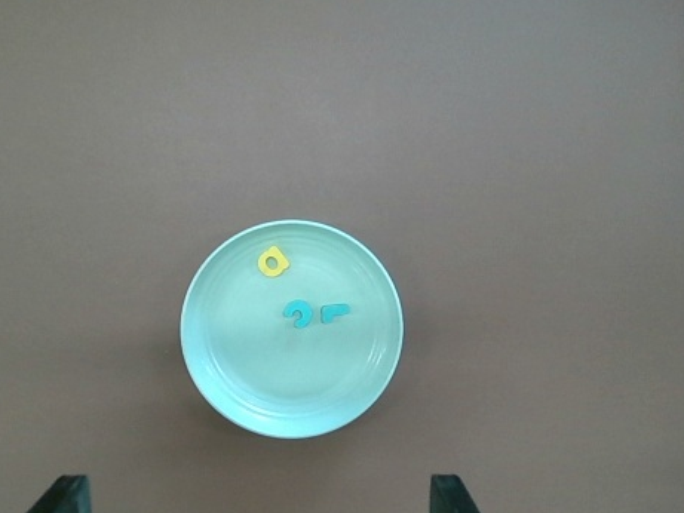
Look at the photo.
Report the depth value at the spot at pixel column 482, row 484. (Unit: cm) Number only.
56.4
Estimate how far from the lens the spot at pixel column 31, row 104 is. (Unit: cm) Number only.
49.1
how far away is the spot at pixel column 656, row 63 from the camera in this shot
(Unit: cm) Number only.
55.1
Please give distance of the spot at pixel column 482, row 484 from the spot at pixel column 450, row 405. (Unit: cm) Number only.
8.7
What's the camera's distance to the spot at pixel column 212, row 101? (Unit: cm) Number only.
50.9
